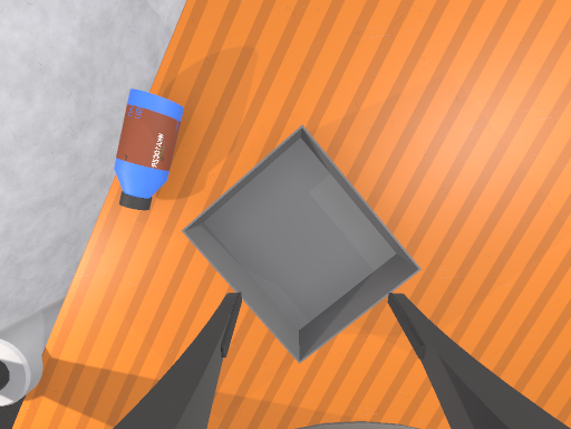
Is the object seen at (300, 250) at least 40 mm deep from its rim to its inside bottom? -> Yes
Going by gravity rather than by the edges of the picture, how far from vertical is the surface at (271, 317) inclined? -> 0°
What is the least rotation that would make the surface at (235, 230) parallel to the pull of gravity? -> 90°
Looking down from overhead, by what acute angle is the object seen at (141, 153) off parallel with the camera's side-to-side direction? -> 74°
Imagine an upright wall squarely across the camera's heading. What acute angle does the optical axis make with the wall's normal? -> 83°
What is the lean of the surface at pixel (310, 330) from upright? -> 1°
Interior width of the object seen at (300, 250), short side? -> 148 mm
